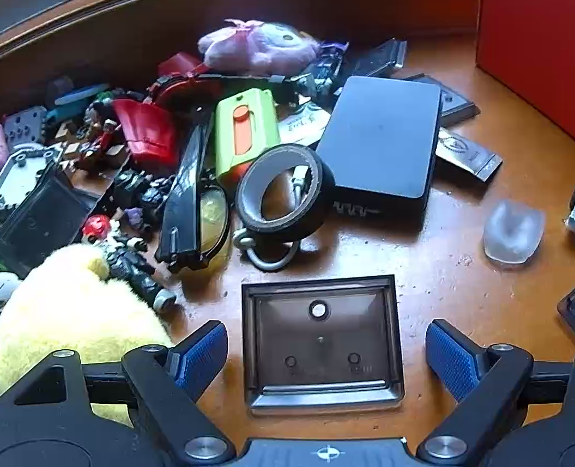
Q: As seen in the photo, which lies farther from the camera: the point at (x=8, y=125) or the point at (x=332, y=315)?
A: the point at (x=8, y=125)
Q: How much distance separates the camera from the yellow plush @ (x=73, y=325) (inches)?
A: 5.4 inches
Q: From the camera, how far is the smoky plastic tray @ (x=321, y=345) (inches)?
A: 6.1 inches
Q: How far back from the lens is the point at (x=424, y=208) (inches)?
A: 8.3 inches
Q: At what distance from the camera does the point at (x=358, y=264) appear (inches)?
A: 7.7 inches
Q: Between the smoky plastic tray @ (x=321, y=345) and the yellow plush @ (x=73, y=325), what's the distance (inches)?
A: 3.8 inches
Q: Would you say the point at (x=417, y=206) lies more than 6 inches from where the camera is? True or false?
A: true
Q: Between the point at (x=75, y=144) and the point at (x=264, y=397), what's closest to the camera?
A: the point at (x=264, y=397)
